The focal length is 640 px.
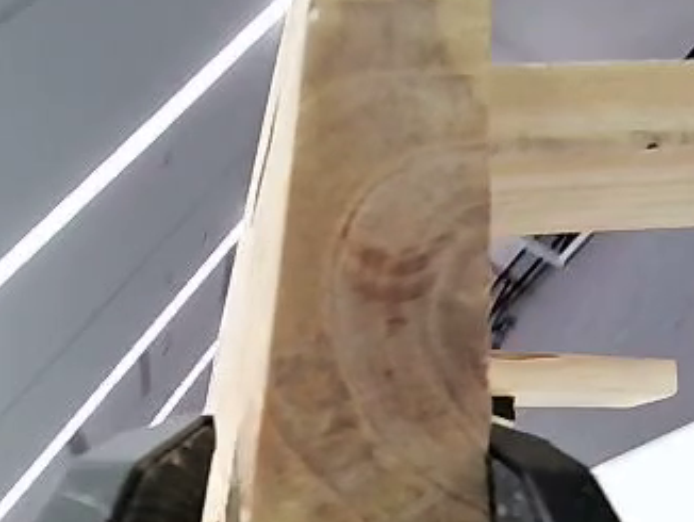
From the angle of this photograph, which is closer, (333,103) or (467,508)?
(467,508)

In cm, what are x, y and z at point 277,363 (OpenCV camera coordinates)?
(-0.9, 1.3, 8.3)

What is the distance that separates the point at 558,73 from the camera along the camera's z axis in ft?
0.48

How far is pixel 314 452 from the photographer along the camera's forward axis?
7.7 cm

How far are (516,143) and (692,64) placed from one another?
1.58 inches

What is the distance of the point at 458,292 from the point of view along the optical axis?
0.09m

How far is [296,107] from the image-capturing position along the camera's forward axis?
0.337ft

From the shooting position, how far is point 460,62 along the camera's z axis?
110 millimetres

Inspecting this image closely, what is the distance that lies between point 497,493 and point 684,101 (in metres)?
0.10

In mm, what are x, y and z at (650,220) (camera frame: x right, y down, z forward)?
(80, -10, 176)

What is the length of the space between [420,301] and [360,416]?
19 millimetres

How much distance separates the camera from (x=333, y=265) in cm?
9.2

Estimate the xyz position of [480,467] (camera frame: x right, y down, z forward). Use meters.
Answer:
(0.017, 0.026, 0.078)

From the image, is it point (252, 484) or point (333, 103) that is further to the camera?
point (333, 103)

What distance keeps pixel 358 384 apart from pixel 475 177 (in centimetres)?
3.8

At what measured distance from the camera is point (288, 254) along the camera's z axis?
9.1 centimetres

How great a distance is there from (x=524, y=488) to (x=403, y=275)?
0.03m

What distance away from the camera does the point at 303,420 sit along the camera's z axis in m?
0.08

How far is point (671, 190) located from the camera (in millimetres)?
162

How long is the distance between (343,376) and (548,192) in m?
0.10
